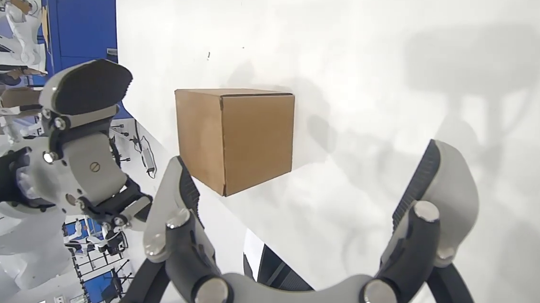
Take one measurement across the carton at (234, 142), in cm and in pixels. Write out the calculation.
Physical span ≈ 11.3 cm
Edge pixels: (178, 143), (292, 142)
Span in the image = √((292 − 178)² + (143 − 142)²) = 114 px
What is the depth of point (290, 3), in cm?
20.8
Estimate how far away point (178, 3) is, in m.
0.34
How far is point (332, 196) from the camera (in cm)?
21.2
